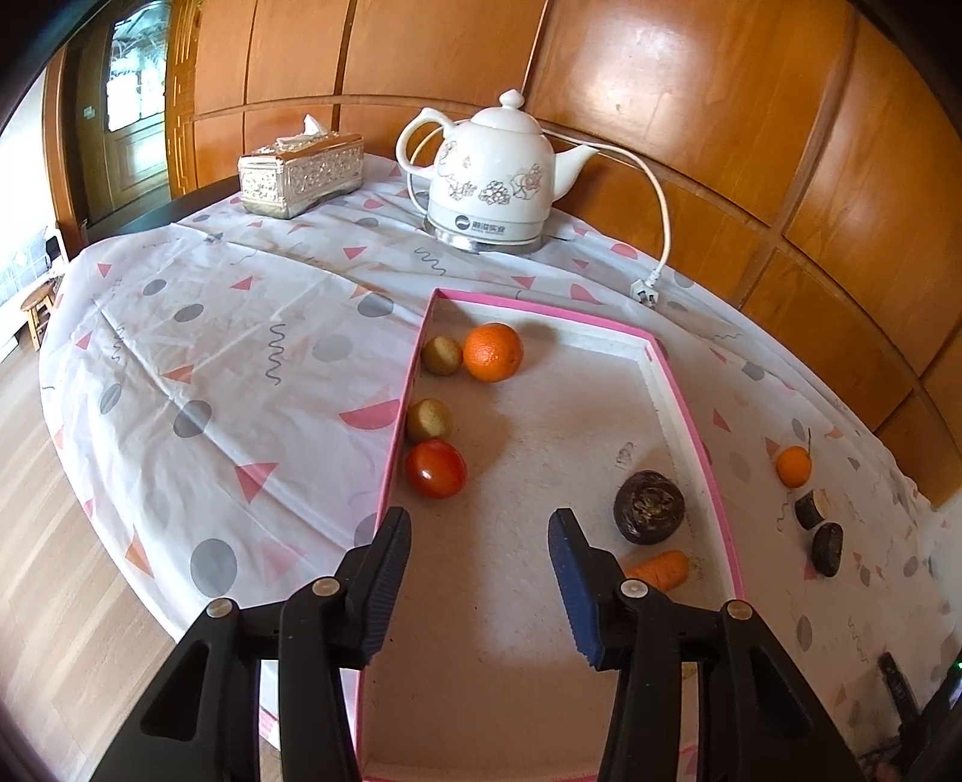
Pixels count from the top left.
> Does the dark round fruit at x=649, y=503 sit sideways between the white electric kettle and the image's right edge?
yes
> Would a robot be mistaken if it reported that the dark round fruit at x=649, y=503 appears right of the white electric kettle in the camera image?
no
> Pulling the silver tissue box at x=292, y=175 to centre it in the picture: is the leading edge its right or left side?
right
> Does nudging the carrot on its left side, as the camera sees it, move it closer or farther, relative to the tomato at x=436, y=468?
farther
